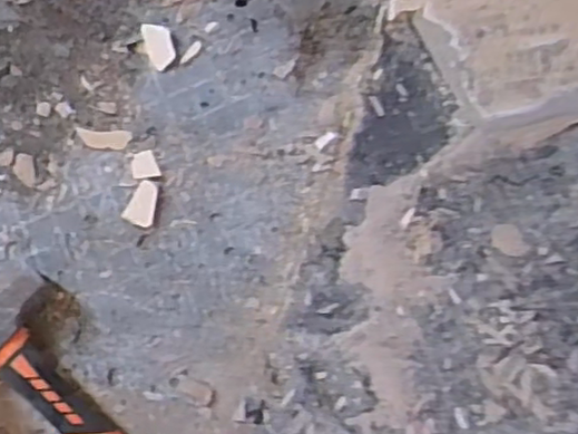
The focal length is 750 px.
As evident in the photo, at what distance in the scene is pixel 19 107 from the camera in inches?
20.71

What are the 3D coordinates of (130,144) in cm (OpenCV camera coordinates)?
(-11.8, -5.4, 55.0)

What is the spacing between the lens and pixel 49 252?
0.522 metres

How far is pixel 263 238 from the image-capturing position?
0.581m

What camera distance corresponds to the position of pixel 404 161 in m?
0.629

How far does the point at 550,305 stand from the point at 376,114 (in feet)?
0.659

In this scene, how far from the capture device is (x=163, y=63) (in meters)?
0.561

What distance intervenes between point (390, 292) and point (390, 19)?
0.696 ft

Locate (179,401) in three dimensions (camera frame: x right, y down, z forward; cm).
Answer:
(-8.1, 13.5, 55.0)

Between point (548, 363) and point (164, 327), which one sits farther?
point (548, 363)

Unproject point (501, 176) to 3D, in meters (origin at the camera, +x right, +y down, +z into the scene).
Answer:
(0.154, -0.031, 0.649)

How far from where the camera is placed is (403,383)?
60.5 cm

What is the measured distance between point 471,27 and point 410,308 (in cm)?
22.4

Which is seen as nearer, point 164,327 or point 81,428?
point 81,428

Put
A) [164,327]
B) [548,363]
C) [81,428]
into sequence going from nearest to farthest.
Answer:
[81,428] → [164,327] → [548,363]

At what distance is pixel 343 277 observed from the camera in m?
0.603

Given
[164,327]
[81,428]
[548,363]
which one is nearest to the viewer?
[81,428]

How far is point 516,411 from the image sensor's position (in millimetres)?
641

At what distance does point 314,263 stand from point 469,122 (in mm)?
165

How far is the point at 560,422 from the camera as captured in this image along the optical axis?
656 millimetres

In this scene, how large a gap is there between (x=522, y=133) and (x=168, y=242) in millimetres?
287

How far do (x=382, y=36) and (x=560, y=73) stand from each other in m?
0.142
